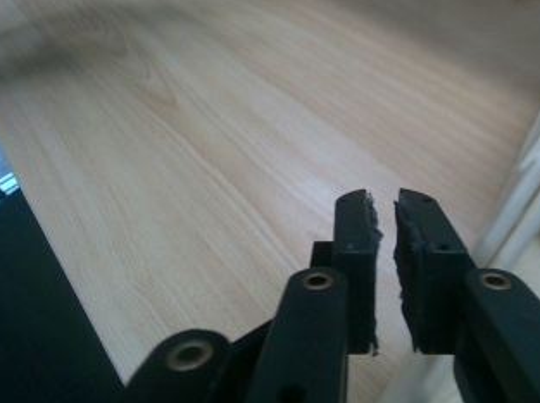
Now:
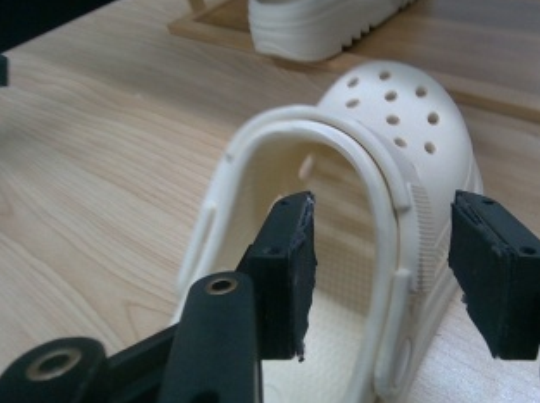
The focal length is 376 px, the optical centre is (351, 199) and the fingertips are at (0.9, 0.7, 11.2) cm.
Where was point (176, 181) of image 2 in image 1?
[356, 102]
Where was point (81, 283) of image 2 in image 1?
[258, 200]
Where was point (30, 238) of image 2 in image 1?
[197, 136]
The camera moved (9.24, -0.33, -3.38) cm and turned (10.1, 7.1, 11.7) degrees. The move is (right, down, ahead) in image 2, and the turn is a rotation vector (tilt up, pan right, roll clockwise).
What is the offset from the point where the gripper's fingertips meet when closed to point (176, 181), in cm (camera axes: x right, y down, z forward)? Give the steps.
In image 1: (356, 102)
Lens distortion: small
Without the rotation = (356, 102) rotated by (-10.1, -7.1, -11.7) degrees = (297, 175)
Shift in x = 297 - 176 = 121 px
Pixels from centre = 297 - 351 = -54 px
Depth = (focal length × move right - pixels from centre × move ahead) / shift = (376 × 9.24 - (-54) × (-3.38)) / 121 = (3474.24 - 182.52) / 121 = 3291.72 / 121 = 27.2 cm
Right of the camera = (x - centre x) × depth / focal length = (176 - 351) × 27.2 / 376 = -12.7 cm
Down from the camera = (y - centre y) × depth / focal length = (181 - 199) × 27.2 / 376 = -1.3 cm
From the fingertips = (right, down, depth) - fingertips = (-12.7, -1.3, 27.2) - (0.9, 0.7, 11.2) = (-13.6, -2.0, 16.0) cm
If I closed now, would that point be between the fingertips? no
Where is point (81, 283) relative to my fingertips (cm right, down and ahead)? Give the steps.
In image 1: (258, 200)
Lens distortion: small
Without the rotation = (258, 200) rotated by (-10.1, -7.1, -11.7) degrees = (214, 293)
Shift in x = 214 - 81 = 133 px
Pixels from centre = 214 - 351 = -137 px
Depth = (focal length × move right - pixels from centre × move ahead) / shift = (376 × 9.24 - (-137) × (-3.38)) / 133 = (3474.24 - 463.06) / 133 = 3011.18 / 133 = 22.6 cm
Right of the camera ≈ -16.4 cm
Down from the camera ≈ 5.1 cm
From the fingertips = (right, down, depth) - fingertips = (-16.4, 5.1, 22.6) - (0.9, 0.7, 11.2) = (-17.3, 4.4, 11.4) cm
If I closed now, would that point be between the fingertips? no
